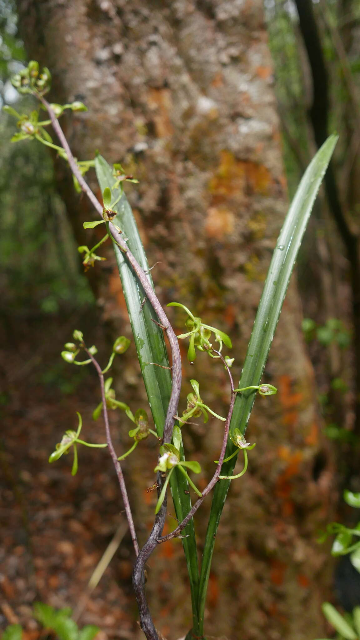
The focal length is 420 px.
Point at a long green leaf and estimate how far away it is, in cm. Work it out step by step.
Pixel: (264, 335)
Edge pixels: (187, 635), (333, 136)
Size in pixels = √((333 − 187)² + (635 − 136)²) = 520 px
True size ≈ 27.8 cm
Depth = focal length × true size ÷ size in pixels = 420 × 27.8 ÷ 520 = 22.5 cm
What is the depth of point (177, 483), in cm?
20.5
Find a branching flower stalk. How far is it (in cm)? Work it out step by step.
Pixel: (112, 452)
Edge pixels: (84, 343), (137, 554)
Size in pixels = √((137 − 84)² + (554 − 343)²) = 218 px
True size ≈ 11.8 cm
Depth = focal length × true size ÷ size in pixels = 420 × 11.8 ÷ 218 = 22.7 cm
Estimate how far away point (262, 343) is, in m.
0.225
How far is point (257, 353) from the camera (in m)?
0.225
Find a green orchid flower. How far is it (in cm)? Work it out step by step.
Pixel: (169, 467)
Edge pixels: (157, 512), (174, 446)
Size in pixels = √((174 − 157)² + (512 − 446)²) = 68 px
True size ≈ 3.0 cm
Depth = focal length × true size ÷ size in pixels = 420 × 3.0 ÷ 68 = 18.5 cm
